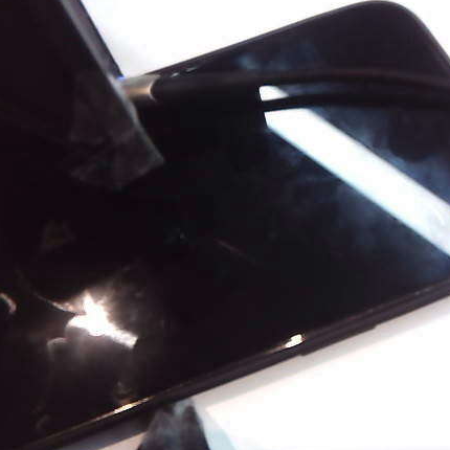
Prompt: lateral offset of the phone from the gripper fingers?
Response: 2.7 centimetres left, more or less.

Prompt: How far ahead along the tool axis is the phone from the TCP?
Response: Roughly 1.6 centimetres.

